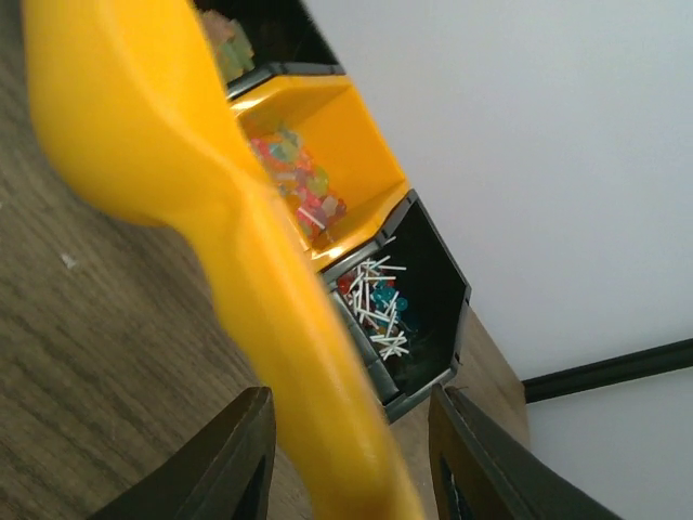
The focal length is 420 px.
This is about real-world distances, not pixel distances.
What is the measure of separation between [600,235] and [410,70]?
0.355 m

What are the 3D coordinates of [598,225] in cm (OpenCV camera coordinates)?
(36.0, -4.8, 59.4)

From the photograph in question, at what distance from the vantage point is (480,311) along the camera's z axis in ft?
2.356

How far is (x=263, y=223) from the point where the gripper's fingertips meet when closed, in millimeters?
48

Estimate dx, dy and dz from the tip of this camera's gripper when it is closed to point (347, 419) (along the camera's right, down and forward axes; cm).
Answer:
(-0.1, 0.1, -0.2)

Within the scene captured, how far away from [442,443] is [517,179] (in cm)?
56.8

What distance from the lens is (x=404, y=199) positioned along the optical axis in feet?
1.213

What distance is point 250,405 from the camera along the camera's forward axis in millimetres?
81

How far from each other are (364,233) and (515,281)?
46.6 centimetres

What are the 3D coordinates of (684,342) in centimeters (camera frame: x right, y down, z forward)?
(52.8, 12.8, 64.8)

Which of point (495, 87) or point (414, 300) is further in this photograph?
point (495, 87)

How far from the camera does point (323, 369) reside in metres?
0.095

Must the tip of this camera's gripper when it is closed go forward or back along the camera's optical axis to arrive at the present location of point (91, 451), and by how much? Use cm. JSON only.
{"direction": "forward", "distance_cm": 7.9}

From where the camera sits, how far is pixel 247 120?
284mm

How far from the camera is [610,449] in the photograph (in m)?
0.609

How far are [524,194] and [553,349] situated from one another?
29.5 centimetres

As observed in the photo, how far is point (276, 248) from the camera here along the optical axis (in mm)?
100

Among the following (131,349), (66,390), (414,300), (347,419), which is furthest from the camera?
(414,300)

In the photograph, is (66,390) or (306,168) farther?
(306,168)

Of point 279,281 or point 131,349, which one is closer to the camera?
point 279,281

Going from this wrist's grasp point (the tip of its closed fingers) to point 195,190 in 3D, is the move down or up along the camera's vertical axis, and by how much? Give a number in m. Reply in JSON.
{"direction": "up", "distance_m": 0.052}

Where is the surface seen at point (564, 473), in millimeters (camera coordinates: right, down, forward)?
(324, 315, 615)

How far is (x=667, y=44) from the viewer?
1.542ft

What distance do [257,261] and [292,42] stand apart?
1.152 feet

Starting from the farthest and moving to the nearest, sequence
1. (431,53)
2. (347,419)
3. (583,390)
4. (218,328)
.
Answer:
(583,390)
(431,53)
(218,328)
(347,419)

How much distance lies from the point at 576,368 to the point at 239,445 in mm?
792

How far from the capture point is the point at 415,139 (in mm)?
595
